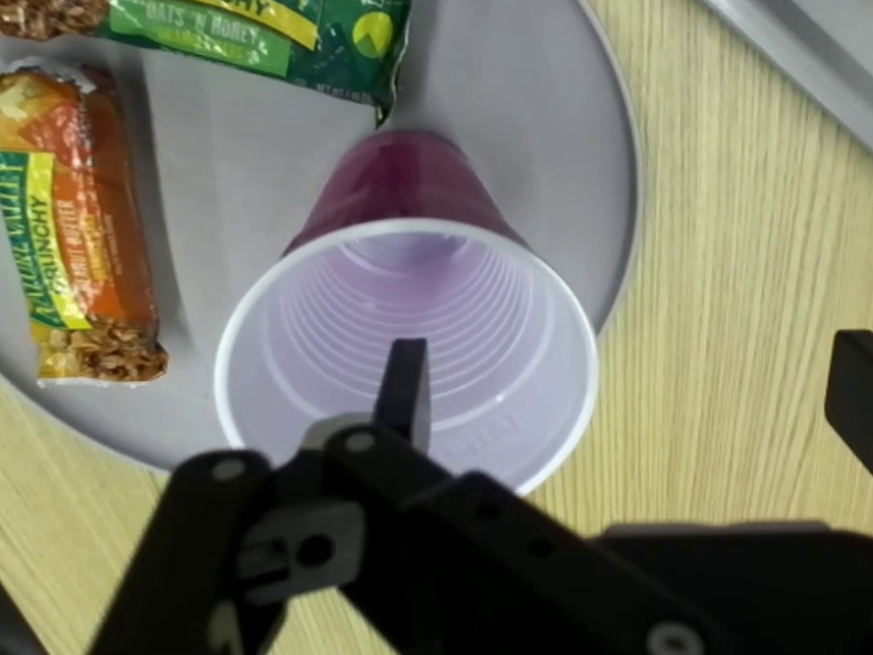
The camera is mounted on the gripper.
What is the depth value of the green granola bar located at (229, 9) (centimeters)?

It's 22.1 cm away.

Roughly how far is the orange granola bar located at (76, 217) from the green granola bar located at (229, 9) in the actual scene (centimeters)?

~8.6 cm

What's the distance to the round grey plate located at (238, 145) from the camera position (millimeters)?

268 mm or so.

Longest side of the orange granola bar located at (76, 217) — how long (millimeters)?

It's about 116 mm long.

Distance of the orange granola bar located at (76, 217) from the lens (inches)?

9.6 in or so.

